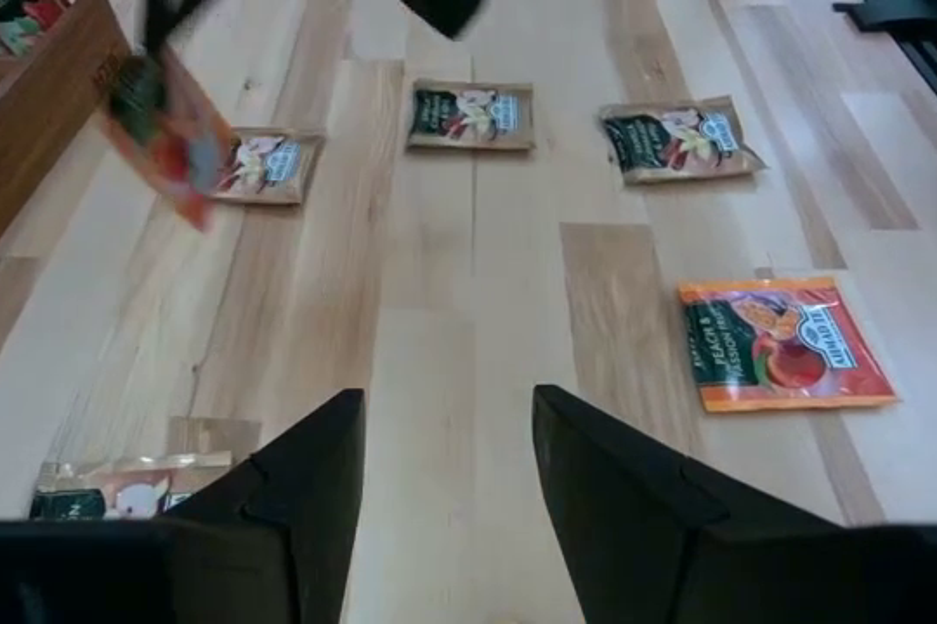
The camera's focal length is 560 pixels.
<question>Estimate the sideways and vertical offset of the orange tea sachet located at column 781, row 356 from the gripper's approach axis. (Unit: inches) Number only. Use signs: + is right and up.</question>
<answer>(5.9, -1.6)</answer>
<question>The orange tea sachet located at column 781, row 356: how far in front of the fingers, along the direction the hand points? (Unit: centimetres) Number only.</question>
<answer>12.0</answer>
